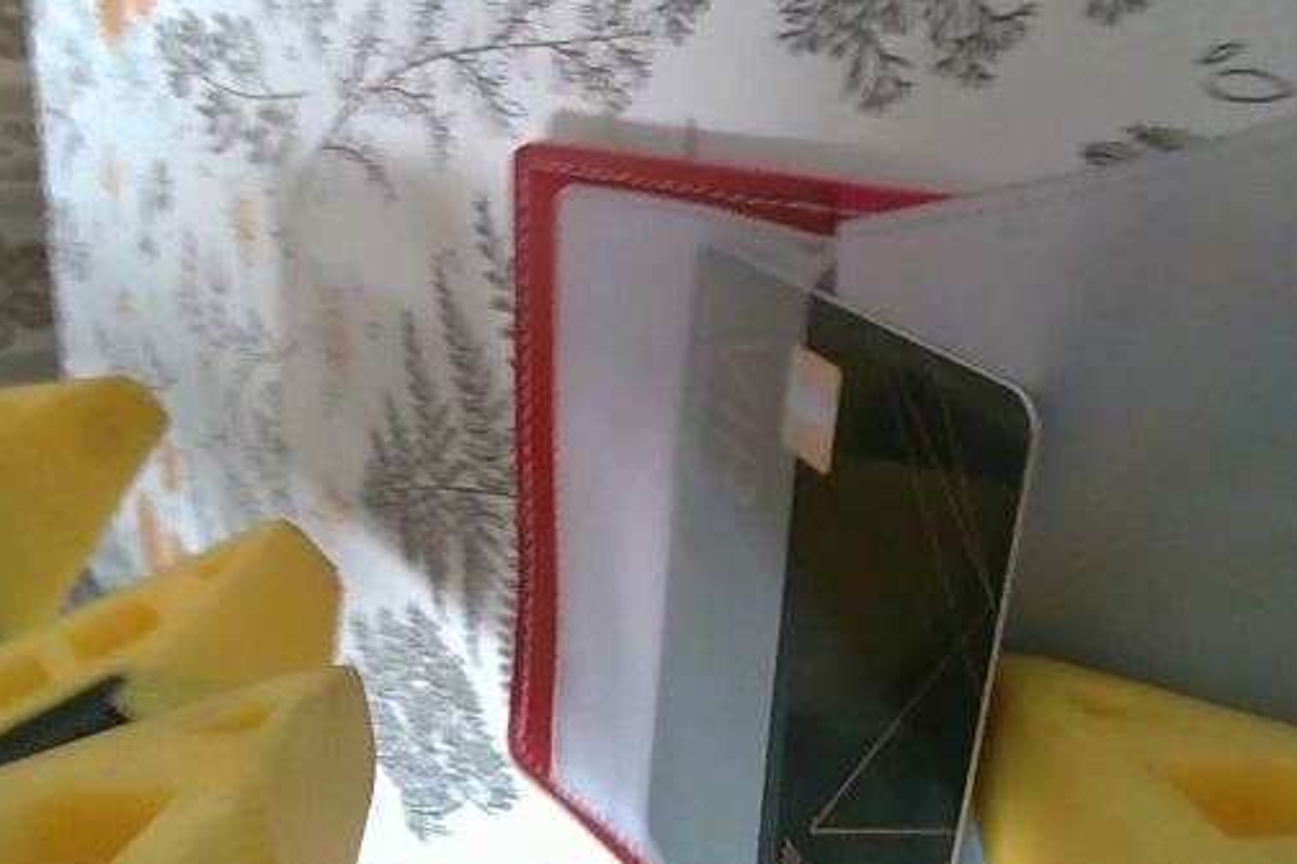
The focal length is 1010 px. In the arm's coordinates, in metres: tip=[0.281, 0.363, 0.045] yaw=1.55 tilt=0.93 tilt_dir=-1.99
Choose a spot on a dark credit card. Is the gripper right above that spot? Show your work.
Dark credit card: at (898, 664)
Going straight down, the gripper lands at: (819, 645)
Offset right in the image ≈ 0.011 m
Offset up in the image ≈ 0.003 m
Image right, in the arm's axes = (cos(yaw), sin(yaw)) = (cos(1.55), sin(1.55)) = (0.021, 1.000)
Image up, in the arm's axes = (-sin(yaw), cos(yaw)) = (-1.000, 0.021)
Move = offset right × image right + offset up × image up = 0.011 × (0.021, 1.000) + 0.003 × (-1.000, 0.021) = (-0.003, 0.011) m
New position = tip + move = (0.281, 0.363) + (-0.003, 0.011) = (0.278, 0.374) m
Distance to move = √((-0.003)² + 0.011²) = 0.011 m
Lined up (within 0.02 m)? 0.011 < 0.02, so yes
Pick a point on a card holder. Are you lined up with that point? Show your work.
Card holder: at (529, 483)
Going straight down, the gripper lands at: (819, 645)
Offset right in the image ≈ -0.070 m
Offset up in the image ≈ 0.003 m
Image right, in the arm's axes = (cos(yaw), sin(yaw)) = (cos(1.55), sin(1.55)) = (0.021, 1.000)
Image up, in the arm's axes = (-sin(yaw), cos(yaw)) = (-1.000, 0.021)
Move = offset right × image right + offset up × image up = -0.070 × (0.021, 1.000) + 0.003 × (-1.000, 0.021) = (-0.004, -0.070) m
New position = tip + move = (0.281, 0.363) + (-0.004, -0.070) = (0.277, 0.293) m
Distance to move = √((-0.004)² + (-0.070)²) = 0.070 m
Lined up (within 0.02 m)? 0.070 ≥ 0.02, so no
